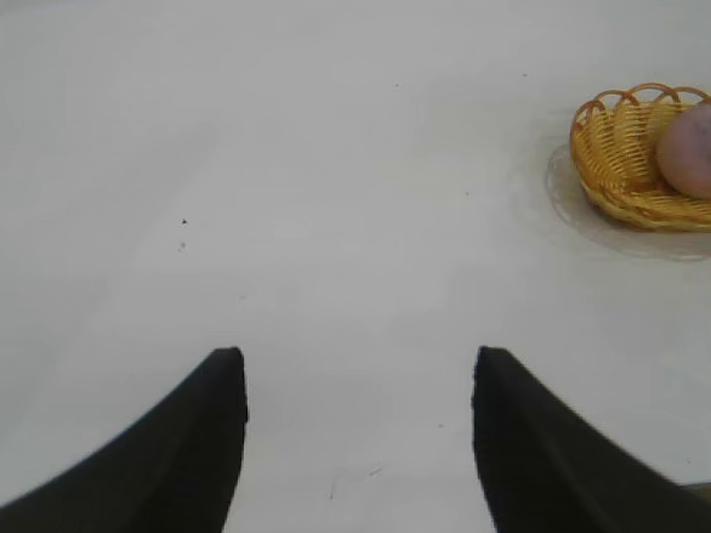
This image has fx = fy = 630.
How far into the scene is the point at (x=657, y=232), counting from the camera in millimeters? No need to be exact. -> 416 millimeters.
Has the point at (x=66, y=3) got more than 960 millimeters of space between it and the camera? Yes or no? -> No.
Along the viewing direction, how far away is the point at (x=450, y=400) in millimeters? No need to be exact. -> 345 millimeters.
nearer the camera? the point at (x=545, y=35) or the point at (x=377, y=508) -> The point at (x=377, y=508).
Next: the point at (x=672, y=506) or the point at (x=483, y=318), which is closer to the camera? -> The point at (x=672, y=506).
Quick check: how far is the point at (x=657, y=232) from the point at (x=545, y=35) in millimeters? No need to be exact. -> 212 millimeters.
